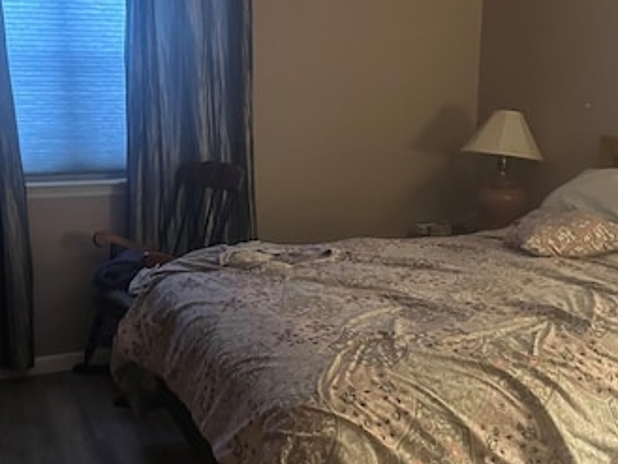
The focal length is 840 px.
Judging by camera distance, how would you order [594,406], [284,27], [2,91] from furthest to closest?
[284,27]
[2,91]
[594,406]

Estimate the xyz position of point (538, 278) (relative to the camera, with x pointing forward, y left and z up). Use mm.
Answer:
(2762, -729, -150)

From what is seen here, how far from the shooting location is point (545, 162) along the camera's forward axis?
13.9ft

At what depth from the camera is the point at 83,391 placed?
3616mm

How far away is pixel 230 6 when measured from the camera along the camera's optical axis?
12.8 feet

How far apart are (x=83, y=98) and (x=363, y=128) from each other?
144cm

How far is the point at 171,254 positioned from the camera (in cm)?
387

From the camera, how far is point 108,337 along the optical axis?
12.7ft

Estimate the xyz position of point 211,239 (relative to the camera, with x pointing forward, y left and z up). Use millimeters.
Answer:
(3829, 447, -34)

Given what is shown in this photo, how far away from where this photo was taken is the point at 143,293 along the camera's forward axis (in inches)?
111

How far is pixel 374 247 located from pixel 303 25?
4.74ft

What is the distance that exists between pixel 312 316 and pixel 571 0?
2.40 metres

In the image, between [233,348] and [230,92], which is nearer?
[233,348]

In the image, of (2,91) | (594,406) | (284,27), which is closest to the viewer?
(594,406)

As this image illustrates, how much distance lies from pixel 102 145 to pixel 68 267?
1.93 feet

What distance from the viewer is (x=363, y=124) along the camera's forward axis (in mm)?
4374

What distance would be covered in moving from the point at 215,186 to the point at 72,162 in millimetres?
690

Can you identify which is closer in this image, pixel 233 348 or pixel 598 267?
pixel 233 348

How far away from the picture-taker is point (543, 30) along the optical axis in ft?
13.5

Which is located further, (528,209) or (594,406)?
(528,209)

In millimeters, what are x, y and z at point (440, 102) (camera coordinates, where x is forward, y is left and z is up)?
(4555, -697, 692)

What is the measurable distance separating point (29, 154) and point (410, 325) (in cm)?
221

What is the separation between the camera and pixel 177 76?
383 centimetres
